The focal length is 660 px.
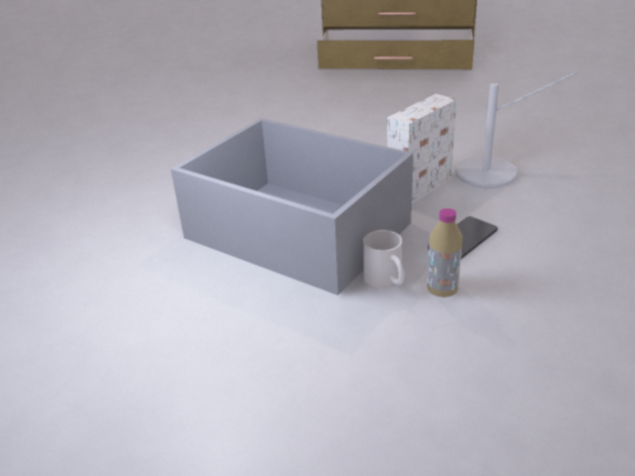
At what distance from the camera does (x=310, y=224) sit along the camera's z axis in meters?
1.189

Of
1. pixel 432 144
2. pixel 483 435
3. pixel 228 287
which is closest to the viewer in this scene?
pixel 483 435

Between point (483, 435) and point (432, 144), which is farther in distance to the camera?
point (432, 144)

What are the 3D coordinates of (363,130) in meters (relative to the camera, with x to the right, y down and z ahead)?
(0.132, -0.307, 1.872)

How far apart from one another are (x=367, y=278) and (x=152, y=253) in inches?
18.44

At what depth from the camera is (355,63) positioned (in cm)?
229.0

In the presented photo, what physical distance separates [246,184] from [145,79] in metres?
0.999

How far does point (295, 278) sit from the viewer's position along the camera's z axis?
1285 mm

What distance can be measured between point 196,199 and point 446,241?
51.8 centimetres

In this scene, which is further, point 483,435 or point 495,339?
point 495,339

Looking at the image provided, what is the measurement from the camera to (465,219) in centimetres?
142.8

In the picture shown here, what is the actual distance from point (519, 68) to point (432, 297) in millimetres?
1319

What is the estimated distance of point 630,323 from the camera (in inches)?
44.61

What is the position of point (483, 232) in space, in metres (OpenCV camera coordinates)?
(0.350, -0.012, 1.381)

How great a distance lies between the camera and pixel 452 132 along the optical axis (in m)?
1.529

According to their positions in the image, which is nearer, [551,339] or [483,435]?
[483,435]

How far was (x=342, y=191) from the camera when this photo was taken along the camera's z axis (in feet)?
4.912

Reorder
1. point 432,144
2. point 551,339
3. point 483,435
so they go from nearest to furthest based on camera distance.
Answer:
point 483,435
point 551,339
point 432,144

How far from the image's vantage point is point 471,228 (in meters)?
1.396

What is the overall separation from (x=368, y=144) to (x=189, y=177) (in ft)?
1.256

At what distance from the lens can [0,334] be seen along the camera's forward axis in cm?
119.1

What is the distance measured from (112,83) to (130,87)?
0.091m

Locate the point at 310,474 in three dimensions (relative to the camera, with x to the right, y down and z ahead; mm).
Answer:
(-10, 327, 907)
